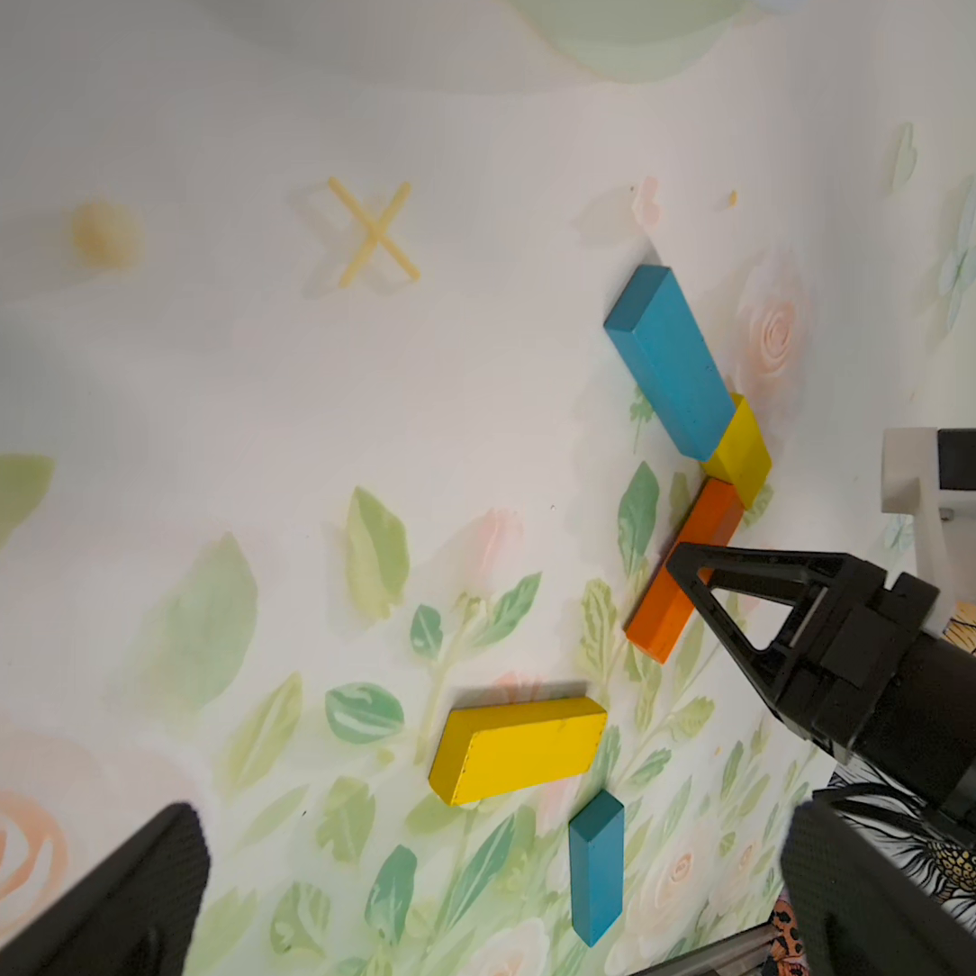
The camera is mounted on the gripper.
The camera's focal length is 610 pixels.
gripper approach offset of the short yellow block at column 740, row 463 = 8.3 in
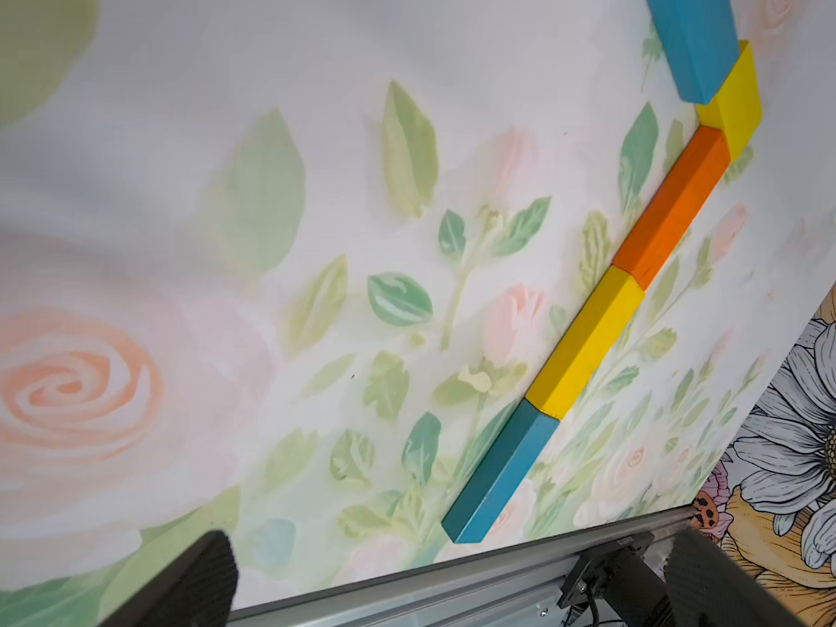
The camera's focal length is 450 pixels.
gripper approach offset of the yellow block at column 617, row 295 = 6.5 in
